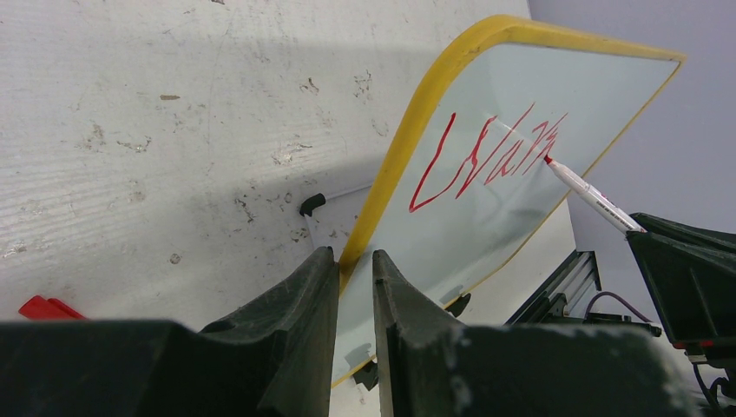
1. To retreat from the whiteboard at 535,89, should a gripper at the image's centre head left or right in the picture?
left
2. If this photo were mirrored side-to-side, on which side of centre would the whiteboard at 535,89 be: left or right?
left
